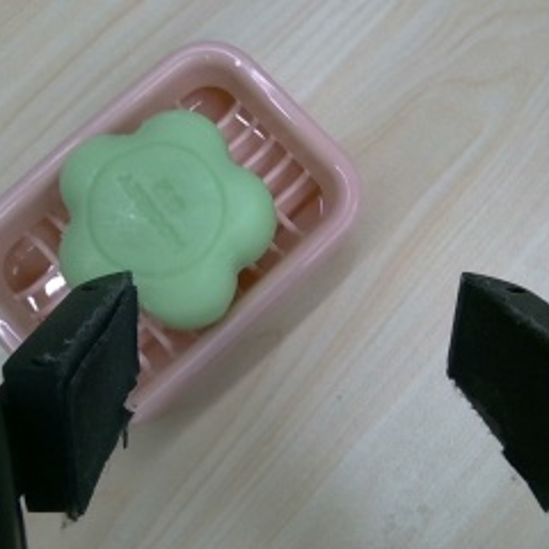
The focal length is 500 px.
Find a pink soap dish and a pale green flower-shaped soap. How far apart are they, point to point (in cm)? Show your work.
Pink soap dish: at (207, 81), depth ~ 17.5 cm
Pale green flower-shaped soap: at (172, 209), depth ~ 13.8 cm
Offset across the image ~ 5.0 cm
Depth offset = 17.5 - 13.8 = 3.7 cm
Straight-line distance = sqrt(offset across the image**2 + depth offset**2) = sqrt(5.0**2 + 3.7**2) = 6.2 cm
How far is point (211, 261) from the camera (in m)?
0.138
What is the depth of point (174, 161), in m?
0.141
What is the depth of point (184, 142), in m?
0.143
